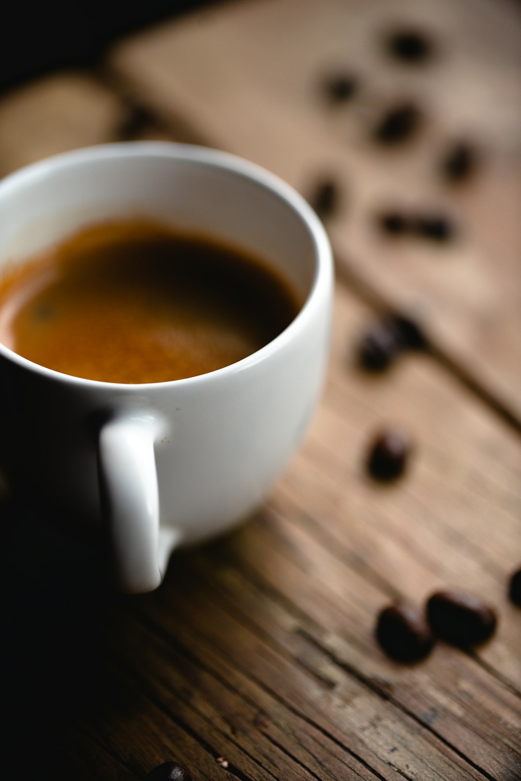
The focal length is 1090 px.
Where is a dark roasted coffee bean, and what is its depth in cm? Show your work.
Position in the image: (460, 618)
Opposite edges: (427, 606), (494, 630)
Size in pixels = √((494 - 427)² + (630 - 606)²) = 71 px
Physical size ≈ 1.2 cm
Distance = focal length × physical size / size in pixels = 1090 × 1.2 / 71 = 18.4 cm
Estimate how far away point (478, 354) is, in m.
0.235
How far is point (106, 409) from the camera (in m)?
0.157
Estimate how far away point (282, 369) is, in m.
0.167
